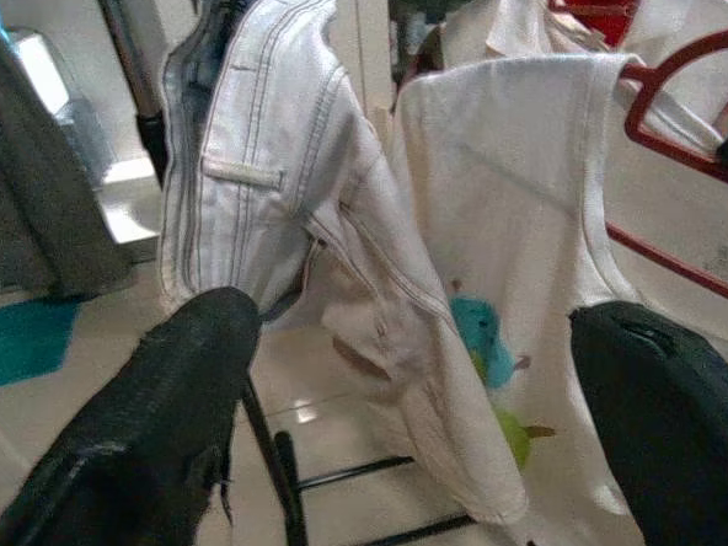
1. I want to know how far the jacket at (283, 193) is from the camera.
334 mm
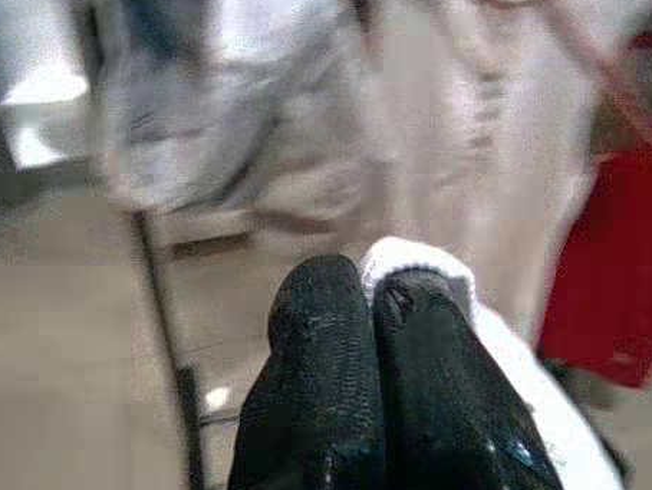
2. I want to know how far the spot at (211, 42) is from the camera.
470 mm
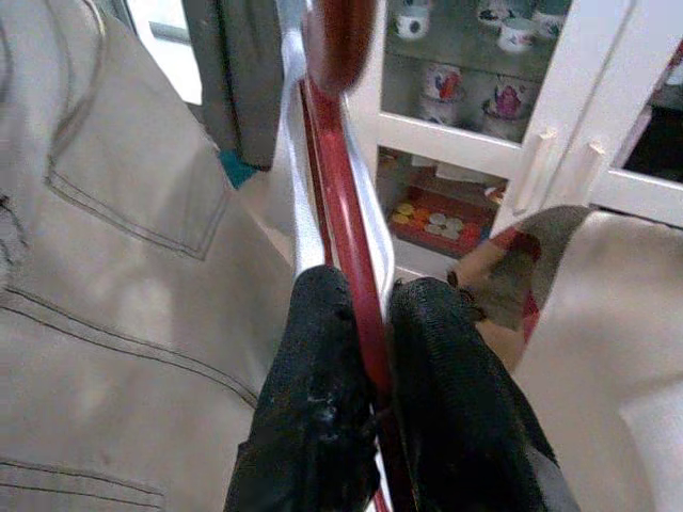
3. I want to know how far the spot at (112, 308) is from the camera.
219 mm
